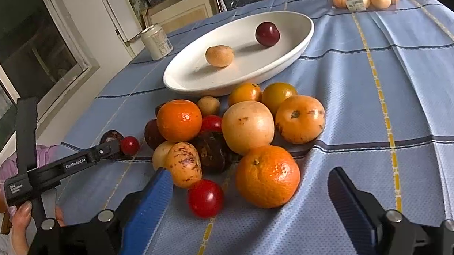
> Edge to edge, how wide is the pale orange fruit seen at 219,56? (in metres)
0.045 metres
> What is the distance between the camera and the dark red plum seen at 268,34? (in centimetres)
34.0 centimetres
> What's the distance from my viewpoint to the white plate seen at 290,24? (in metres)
0.370 metres
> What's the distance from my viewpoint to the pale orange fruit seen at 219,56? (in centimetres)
33.9 centimetres
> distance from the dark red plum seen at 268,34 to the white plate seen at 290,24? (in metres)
0.060 metres
